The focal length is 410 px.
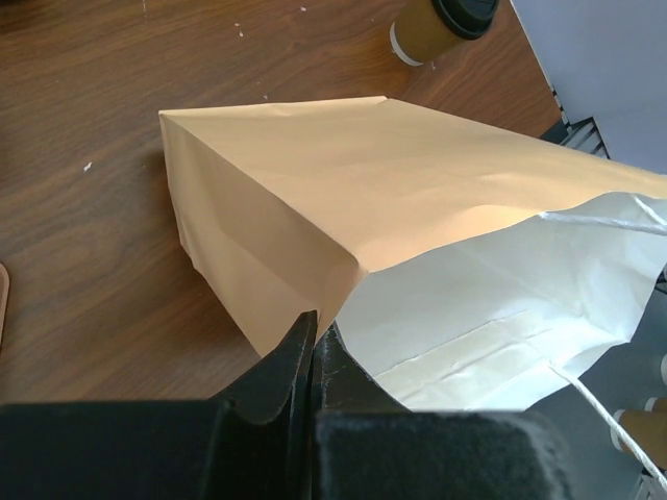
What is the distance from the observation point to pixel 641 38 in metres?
0.59

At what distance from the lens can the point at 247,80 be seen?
0.39 metres

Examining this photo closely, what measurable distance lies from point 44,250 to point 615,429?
76.9 cm

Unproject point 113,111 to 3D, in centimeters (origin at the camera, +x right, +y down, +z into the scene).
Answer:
(-18.8, -11.7, 33.2)

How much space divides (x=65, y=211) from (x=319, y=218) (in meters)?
0.27

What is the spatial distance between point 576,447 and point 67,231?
68.7cm

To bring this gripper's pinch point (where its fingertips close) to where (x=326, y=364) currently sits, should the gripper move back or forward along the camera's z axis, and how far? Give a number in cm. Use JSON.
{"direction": "back", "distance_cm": 5.4}

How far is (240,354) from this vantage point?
1.194ft

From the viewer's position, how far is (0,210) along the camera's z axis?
0.29m

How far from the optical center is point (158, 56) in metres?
0.35

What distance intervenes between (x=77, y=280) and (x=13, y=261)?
0.04 m

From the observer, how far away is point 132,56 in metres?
0.34

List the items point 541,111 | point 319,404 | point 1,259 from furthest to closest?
1. point 541,111
2. point 1,259
3. point 319,404

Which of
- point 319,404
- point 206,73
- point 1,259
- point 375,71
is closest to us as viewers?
point 319,404

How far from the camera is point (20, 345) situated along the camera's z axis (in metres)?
0.29

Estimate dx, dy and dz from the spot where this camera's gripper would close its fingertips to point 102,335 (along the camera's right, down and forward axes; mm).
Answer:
(-176, 40, 164)

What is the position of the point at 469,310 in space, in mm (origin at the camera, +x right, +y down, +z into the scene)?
(87, 39, 272)

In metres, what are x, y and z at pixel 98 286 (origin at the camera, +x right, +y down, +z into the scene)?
(-0.189, 0.026, 0.315)

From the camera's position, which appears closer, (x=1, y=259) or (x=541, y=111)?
(x=1, y=259)

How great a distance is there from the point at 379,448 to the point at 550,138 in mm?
727

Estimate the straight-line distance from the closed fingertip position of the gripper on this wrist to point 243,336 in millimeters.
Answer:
239

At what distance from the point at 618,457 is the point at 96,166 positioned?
31.76 inches

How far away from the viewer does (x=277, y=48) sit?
0.41 m

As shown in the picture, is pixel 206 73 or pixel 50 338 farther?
pixel 206 73

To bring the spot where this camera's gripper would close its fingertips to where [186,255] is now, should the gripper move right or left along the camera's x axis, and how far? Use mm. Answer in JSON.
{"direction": "left", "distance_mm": 125}

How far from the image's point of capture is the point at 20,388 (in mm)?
285

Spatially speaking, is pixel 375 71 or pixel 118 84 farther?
pixel 375 71
